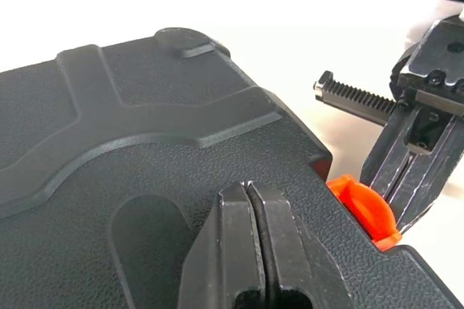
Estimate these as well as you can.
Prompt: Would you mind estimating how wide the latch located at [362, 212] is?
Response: approximately 1.0 cm

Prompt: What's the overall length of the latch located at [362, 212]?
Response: approximately 2.7 cm

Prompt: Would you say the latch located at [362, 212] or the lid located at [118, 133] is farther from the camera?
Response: the lid

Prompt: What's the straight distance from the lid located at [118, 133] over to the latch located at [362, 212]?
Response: approximately 9.1 cm

